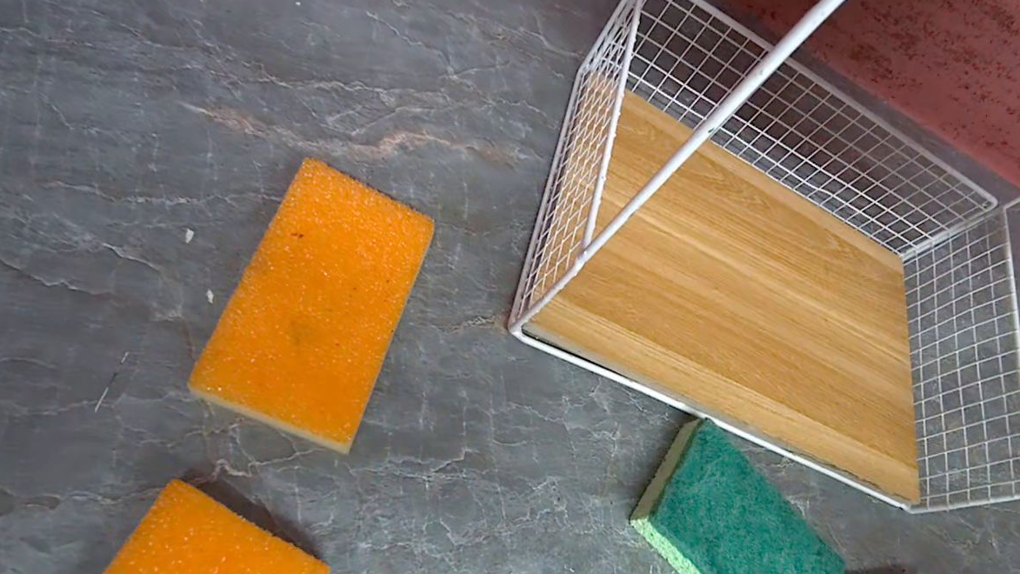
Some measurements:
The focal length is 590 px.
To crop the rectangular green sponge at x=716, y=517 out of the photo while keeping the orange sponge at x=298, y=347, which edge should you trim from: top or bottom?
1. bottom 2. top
1
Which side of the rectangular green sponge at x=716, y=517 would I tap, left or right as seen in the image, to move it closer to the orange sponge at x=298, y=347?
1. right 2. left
1
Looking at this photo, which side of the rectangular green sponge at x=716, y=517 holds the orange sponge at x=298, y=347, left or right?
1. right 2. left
2
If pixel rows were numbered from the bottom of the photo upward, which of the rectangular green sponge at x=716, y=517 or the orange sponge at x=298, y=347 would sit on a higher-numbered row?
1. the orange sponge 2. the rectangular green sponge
1
